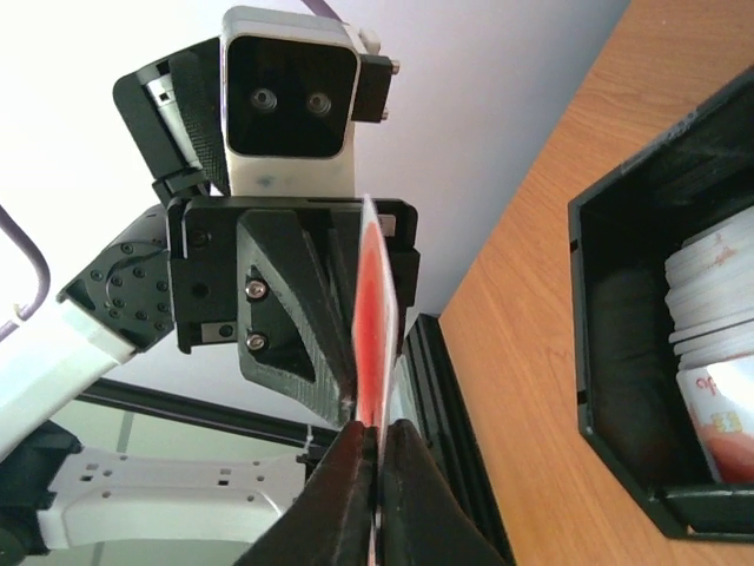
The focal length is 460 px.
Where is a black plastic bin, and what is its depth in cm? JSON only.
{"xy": [689, 182], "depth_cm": 24.5}
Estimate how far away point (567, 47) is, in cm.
50.8
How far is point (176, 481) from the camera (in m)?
0.371
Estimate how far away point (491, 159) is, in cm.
57.2
